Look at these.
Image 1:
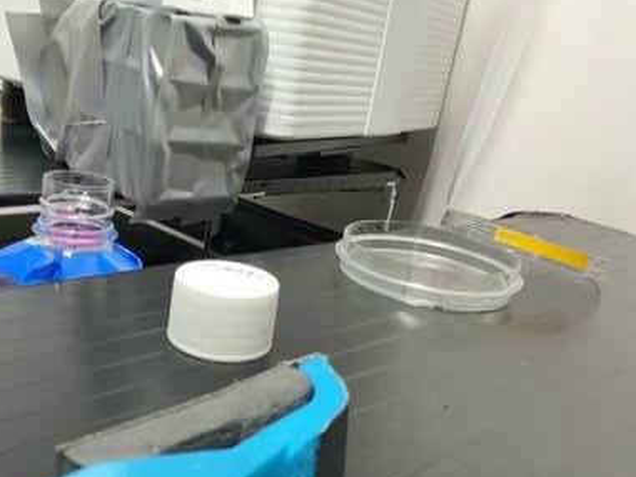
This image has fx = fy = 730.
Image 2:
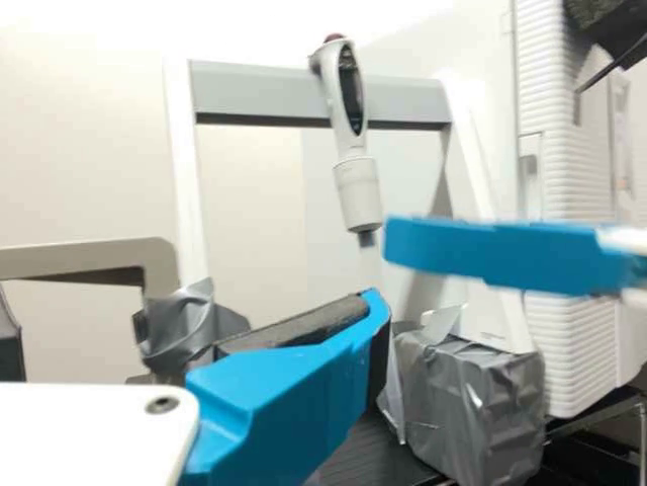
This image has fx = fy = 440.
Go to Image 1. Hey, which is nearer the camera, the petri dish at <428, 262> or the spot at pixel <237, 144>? the petri dish at <428, 262>
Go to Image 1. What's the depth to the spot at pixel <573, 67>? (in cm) 72.5 centimeters
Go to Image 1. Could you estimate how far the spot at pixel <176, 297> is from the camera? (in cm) 25.7 centimeters
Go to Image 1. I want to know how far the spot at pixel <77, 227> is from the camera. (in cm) 33.5 centimeters
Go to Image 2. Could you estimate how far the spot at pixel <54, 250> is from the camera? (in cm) 28.2 centimeters
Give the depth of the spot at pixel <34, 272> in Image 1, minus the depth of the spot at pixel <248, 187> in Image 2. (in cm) -67.7 centimeters
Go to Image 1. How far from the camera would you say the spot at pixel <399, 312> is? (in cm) 33.4 centimeters
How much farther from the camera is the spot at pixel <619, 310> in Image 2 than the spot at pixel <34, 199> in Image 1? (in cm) 7.0 centimeters
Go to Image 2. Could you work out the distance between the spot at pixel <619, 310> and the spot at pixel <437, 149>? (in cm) 27.4 centimeters
